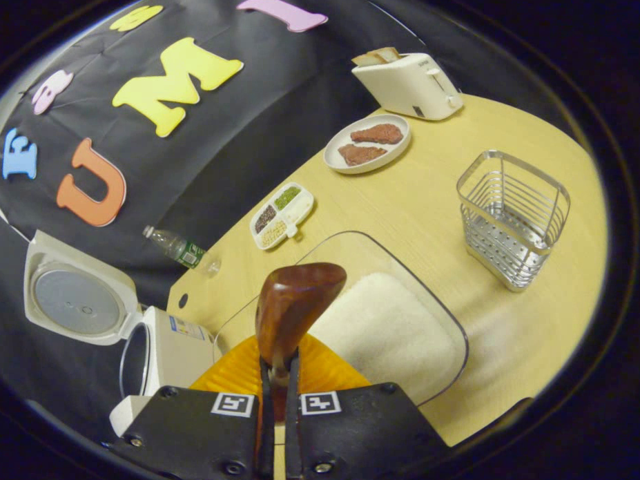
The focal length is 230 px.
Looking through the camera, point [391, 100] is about 400 millimeters away.
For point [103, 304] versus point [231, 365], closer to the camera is point [231, 365].
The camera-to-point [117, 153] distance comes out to 434 millimeters.
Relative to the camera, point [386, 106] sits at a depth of 449 millimeters.
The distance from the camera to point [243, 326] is 371 millimeters.
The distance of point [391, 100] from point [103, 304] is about 766 millimeters.
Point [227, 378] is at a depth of 75 millimeters.
